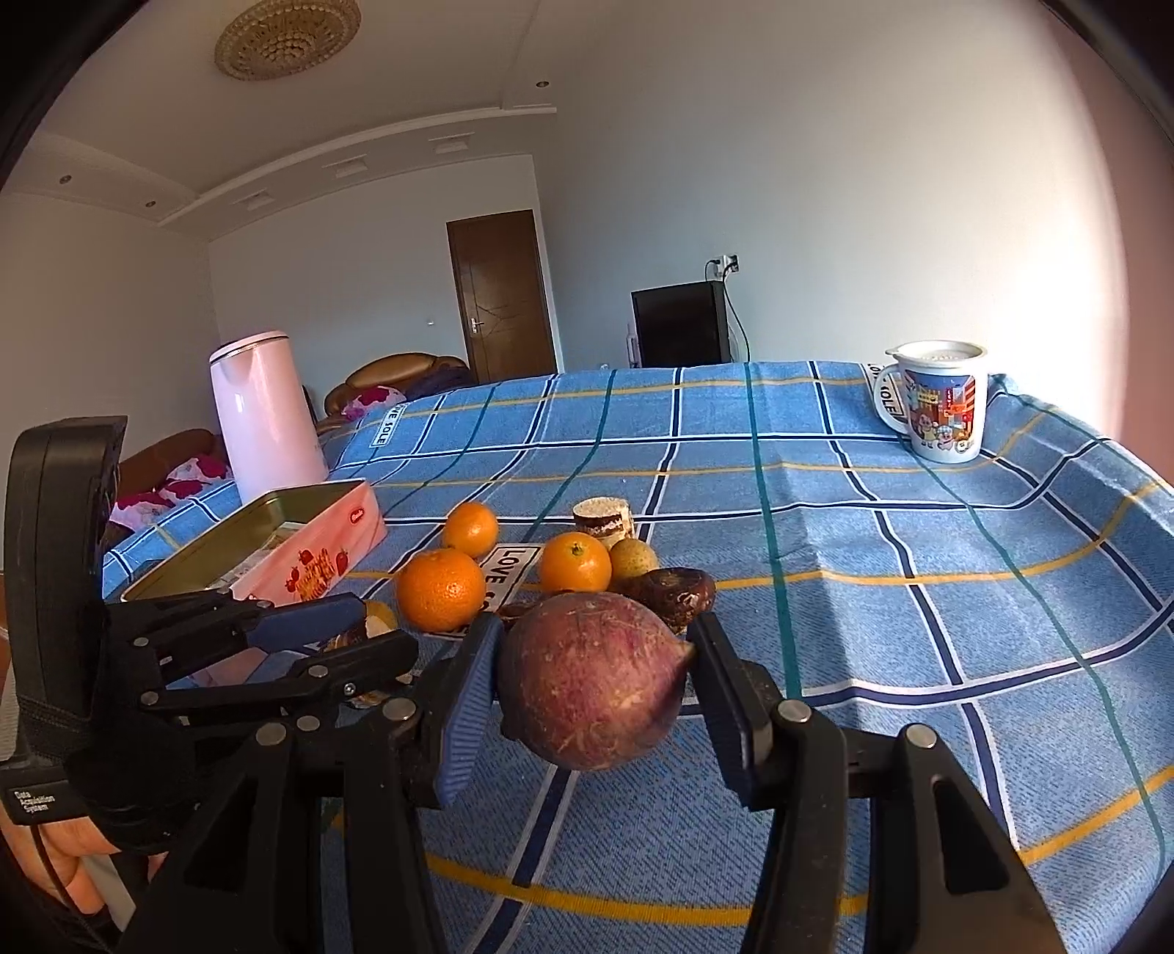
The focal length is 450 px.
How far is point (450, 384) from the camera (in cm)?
352.2
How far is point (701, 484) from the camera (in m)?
0.335
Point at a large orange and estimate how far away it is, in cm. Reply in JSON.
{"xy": [442, 584], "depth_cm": 20.8}
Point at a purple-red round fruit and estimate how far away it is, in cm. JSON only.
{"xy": [588, 671], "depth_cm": 9.2}
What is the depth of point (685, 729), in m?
0.142
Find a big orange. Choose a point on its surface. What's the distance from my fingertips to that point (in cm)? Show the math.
Where the fingertips would meet: at (596, 630), depth: about 12.9 cm
Big orange: at (470, 528), depth: about 27.4 cm
Ahead = object depth - fingertip depth = 27.4 - 12.9 = 14.5 cm
Right of the fingertips: about -7.7 cm
Down from the fingertips: about -2.3 cm
Distance = sqrt(ahead^2 + right^2 + down^2) = sqrt(14.5^2 + (-7.7)^2 + (-2.3)^2) = 16.6 cm
